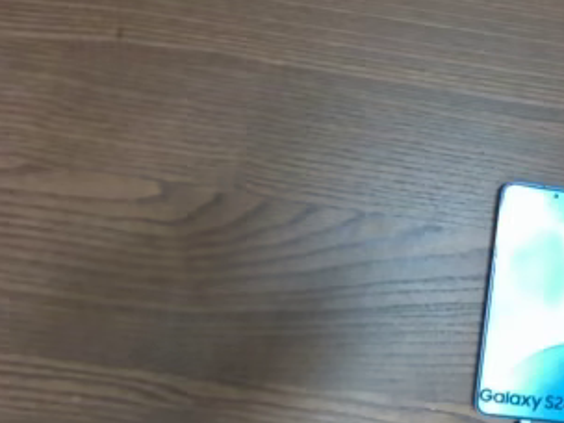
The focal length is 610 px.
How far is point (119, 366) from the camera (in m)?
0.388
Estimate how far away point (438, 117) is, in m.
0.410
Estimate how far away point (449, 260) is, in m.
0.410
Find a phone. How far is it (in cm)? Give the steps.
Position in the image: (548, 234)
Opposite edges: (527, 418), (555, 187)
Size in pixels = √((555 - 527)² + (418 - 187)²) = 233 px
True size ≈ 15.6 cm
Depth = focal length × true size / size in pixels = 610 × 15.6 / 233 = 40.8 cm
